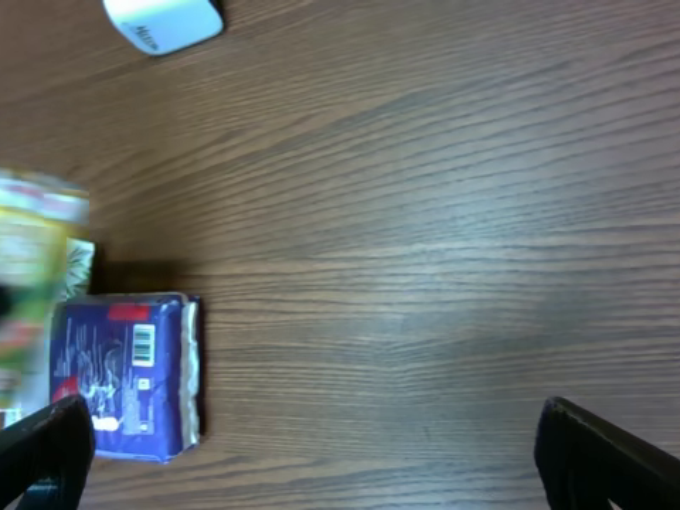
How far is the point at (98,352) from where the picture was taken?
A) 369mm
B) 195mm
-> A
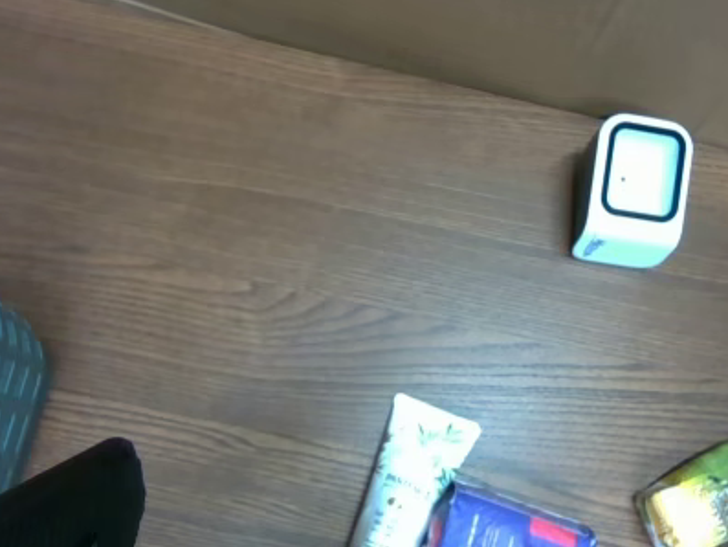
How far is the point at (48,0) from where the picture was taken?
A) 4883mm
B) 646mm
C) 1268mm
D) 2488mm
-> B
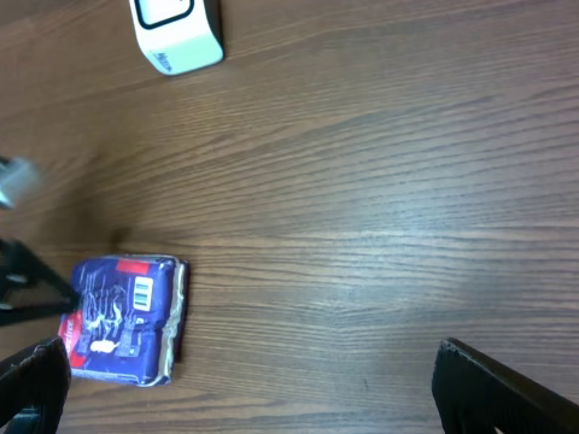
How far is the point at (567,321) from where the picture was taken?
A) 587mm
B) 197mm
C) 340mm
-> C
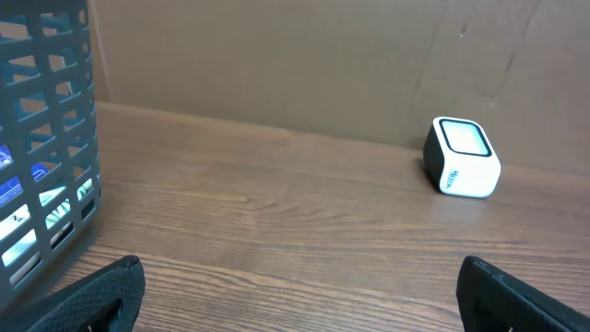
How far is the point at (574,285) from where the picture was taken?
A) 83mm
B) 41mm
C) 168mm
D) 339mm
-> D
